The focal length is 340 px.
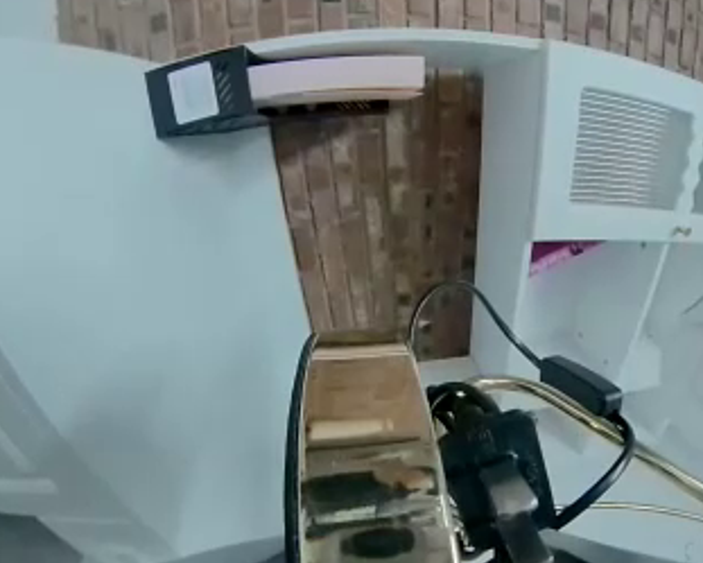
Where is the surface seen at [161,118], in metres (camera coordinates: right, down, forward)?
(-0.243, -0.212, 0.420)

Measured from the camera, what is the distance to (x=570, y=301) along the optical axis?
0.848 meters

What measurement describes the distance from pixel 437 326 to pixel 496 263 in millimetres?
347

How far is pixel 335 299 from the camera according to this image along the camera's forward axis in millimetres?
933

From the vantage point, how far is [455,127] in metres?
0.753

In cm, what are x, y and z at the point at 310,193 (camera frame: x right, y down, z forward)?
(-9.6, -20.6, 82.1)

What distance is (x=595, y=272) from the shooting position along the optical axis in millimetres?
750

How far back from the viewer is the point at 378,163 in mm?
792

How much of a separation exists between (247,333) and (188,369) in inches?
6.38

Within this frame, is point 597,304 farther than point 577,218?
Yes

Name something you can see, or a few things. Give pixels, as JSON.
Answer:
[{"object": "stem", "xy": [690, 484]}]

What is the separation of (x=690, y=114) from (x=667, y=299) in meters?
0.639

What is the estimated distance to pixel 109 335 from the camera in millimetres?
353

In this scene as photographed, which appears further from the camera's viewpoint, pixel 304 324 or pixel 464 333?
pixel 464 333

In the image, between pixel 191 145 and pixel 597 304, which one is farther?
pixel 597 304

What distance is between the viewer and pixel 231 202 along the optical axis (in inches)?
24.04

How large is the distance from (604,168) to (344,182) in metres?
0.539

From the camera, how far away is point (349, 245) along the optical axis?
871 mm
